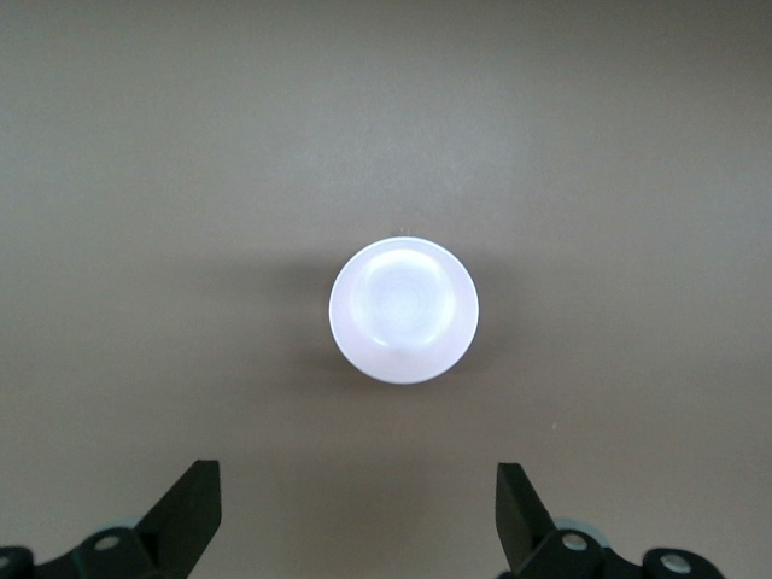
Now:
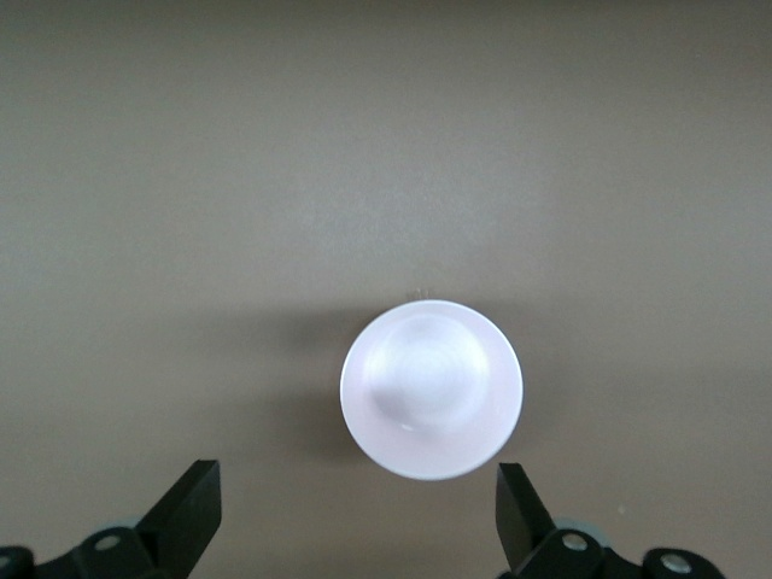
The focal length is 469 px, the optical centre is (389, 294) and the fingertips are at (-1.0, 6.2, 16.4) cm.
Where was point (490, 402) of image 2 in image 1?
[452, 328]
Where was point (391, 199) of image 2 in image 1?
[385, 149]
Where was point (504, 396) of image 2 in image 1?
[463, 324]
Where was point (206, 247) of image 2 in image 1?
[223, 179]
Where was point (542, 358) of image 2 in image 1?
[499, 297]
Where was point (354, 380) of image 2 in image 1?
[341, 302]
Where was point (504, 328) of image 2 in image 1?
[470, 268]
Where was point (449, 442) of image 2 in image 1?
[416, 358]
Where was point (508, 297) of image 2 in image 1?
[477, 242]
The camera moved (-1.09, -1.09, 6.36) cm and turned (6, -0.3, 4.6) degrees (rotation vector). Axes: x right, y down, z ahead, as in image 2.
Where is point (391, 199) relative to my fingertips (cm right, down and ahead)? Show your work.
In image 1: (385, 149)
Lens distortion: small
With the camera's turn undone = (385, 149) rotated by (-6, 0.3, -4.6) degrees = (378, 202)
Parallax in x = 378 - 391 = -13 px
Pixels from centre = 378 - 389 = -11 px
Depth = (focal length · move right - pixels from centre · move ahead) / parallax = (469 · (-1.09) - (-11) · 6.36) / (-13) = (-511.21 - (-69.96)) / (-13) = -441.25 / (-13) = 33.9 cm
Right of the camera = (x - centre x) · depth / focal length = (391 - 389) · 33.9 / 469 = 0.1 cm
Down from the camera = (y - centre y) · depth / focal length = (199 - 294) · 33.9 / 469 = -6.9 cm
Offset = (right, down, depth) - fingertips = (0.1, -6.9, 33.9) - (-1.0, 6.2, 16.4) = (1.1, -13.1, 17.5) cm
Between the fingers? no
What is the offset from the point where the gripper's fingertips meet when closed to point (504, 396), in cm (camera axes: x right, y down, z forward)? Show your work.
In image 1: (463, 324)
Lens distortion: small
With the camera's turn undone = (463, 324) rotated by (-6, 0.3, -4.6) degrees = (471, 368)
Parallax in x = 471 - 504 = -33 px
Pixels from centre = 471 - 389 = 82 px
Depth = (focal length · move right - pixels from centre · move ahead) / parallax = (469 · (-1.09) - 82 · 6.36) / (-33) = (-511.21 - 521.52) / (-33) = -1032.73 / (-33) = 31.3 cm
Right of the camera = (x - centre x) · depth / focal length = (504 - 389) · 31.3 / 469 = 7.7 cm
Down from the camera = (y - centre y) · depth / focal length = (396 - 294) · 31.3 / 469 = 6.8 cm
Offset = (right, down, depth) - fingertips = (7.7, 6.8, 31.3) - (-1.0, 6.2, 16.4) = (8.7, 0.6, 14.9) cm
Between the fingers? no
